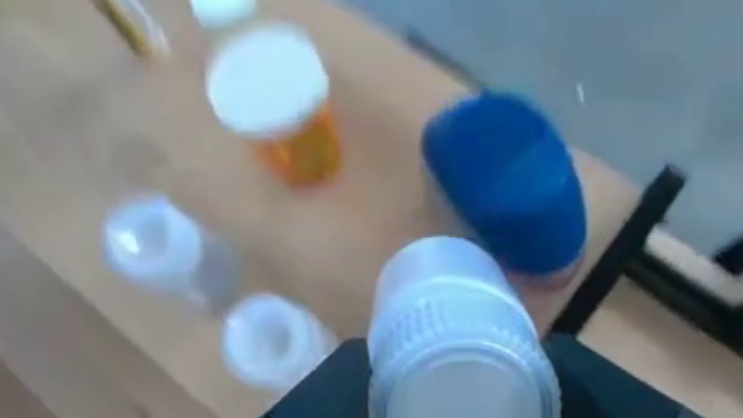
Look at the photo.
What length does the blue bottle at (506, 177) have in cm? Answer in a sentence.
Answer: In the real world, the longest dimension of the blue bottle at (506, 177) is about 6.4cm.
Order the blue bottle at (506, 177) and the white medicine bottle at (458, 380) by distance to the camera: which is closest? Answer in a sentence.
Answer: Of the blue bottle at (506, 177) and the white medicine bottle at (458, 380), the shallower in depth is the white medicine bottle.
What's the grasp width for the blue bottle at (506, 177) in cm? Answer in a sentence.
Answer: The estimated width of the blue bottle at (506, 177) is 3.9cm.
What's the length of the vector from the ribbed cap at (457, 326) to the white medicine bottle at (458, 380) in cm? Answer in a sentence.
Answer: A string stretched from the ribbed cap to the white medicine bottle at (458, 380) would measure 0.8cm.
Give me the depth of the ribbed cap. I need it in cm. Answer in a sentence.
Answer: Looking through the camera, the ribbed cap is about 9.3cm away.
